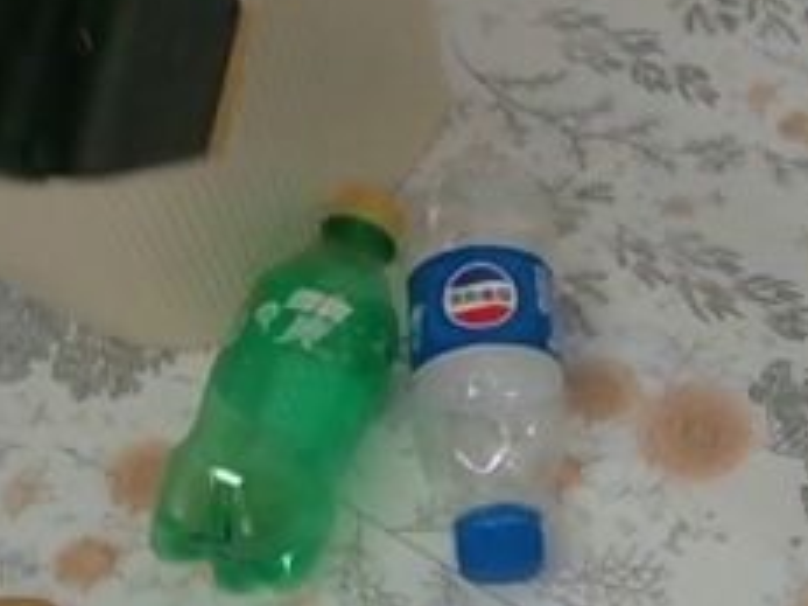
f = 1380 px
Input: what move in the camera's directions, left/right, up/down and forward/back, gets the blue cap seen at (498, 537) to where the green bottle seen at (306, 369) is? I need it in centimeters. Count left and up and forward as positive.
Output: (6.9, 5.3, 2.2)
Input: Does the green bottle measure under 10 cm across? Yes or no?
Output: Yes.
